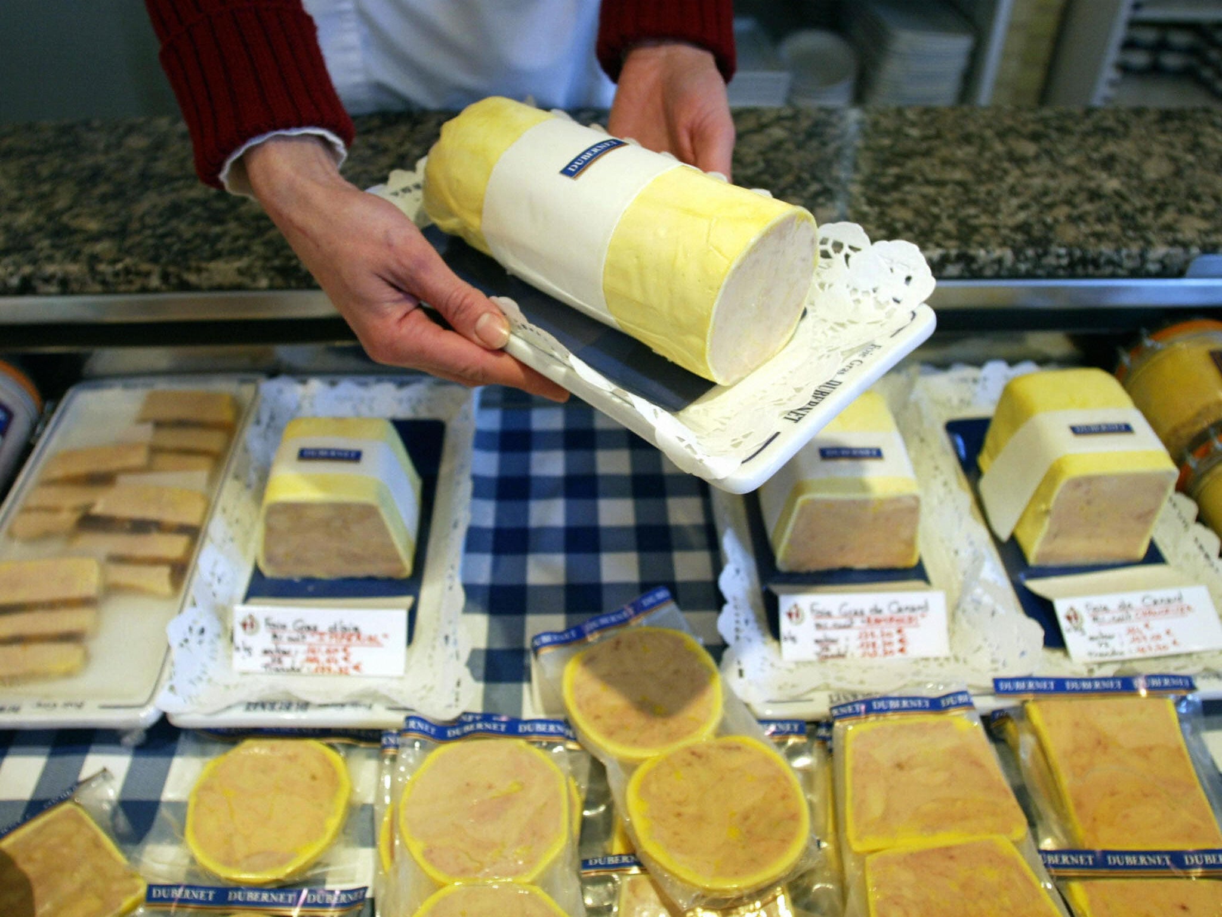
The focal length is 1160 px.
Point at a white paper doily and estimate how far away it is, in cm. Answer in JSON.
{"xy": [772, 394], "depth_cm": 56.1}
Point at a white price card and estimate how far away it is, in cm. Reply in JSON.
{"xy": [319, 640], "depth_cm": 64.6}
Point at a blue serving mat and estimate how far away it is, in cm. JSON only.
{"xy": [578, 329], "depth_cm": 60.5}
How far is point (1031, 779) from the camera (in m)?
0.599
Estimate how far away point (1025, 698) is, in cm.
61.1
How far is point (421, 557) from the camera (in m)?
0.712
